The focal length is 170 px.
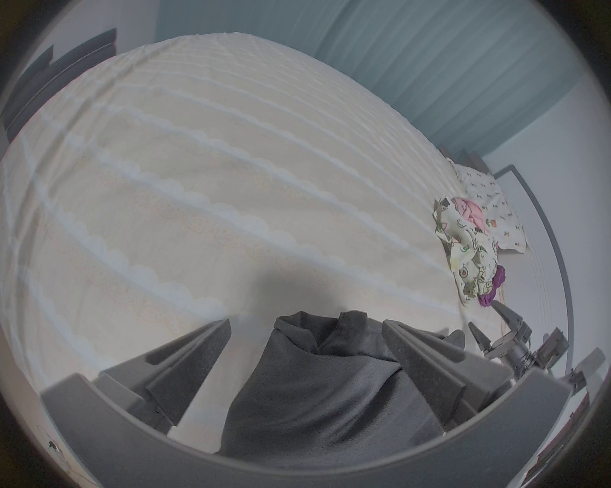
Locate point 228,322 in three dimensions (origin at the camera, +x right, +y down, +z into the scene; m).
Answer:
(-0.048, 0.049, 0.091)

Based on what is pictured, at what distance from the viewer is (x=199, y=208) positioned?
0.126 metres

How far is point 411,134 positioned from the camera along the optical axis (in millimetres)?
606

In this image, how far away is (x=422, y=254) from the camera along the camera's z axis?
0.806 feet

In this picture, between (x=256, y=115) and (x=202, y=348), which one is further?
(x=256, y=115)

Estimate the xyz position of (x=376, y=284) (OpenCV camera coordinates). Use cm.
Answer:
(8.2, 4.6, 17.7)

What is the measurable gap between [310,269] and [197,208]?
11.4cm

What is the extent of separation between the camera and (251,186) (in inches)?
6.09

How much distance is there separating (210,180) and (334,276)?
15.1 centimetres

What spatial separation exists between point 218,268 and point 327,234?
0.110 meters

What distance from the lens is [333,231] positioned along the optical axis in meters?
0.178

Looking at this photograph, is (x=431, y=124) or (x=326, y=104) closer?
(x=326, y=104)

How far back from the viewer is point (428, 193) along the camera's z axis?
36.8 cm

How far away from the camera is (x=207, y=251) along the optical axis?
11.8cm

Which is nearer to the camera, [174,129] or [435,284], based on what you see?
[174,129]

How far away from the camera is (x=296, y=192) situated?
175 millimetres

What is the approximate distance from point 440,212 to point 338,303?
0.358 meters

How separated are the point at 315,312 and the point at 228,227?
105mm

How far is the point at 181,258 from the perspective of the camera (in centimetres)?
10.8

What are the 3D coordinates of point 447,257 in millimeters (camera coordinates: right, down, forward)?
(309, 29, 290)

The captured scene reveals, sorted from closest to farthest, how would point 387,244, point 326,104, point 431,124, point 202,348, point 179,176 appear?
point 202,348, point 179,176, point 387,244, point 326,104, point 431,124

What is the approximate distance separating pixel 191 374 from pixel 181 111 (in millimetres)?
278

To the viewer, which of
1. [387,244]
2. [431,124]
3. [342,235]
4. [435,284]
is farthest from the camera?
[431,124]
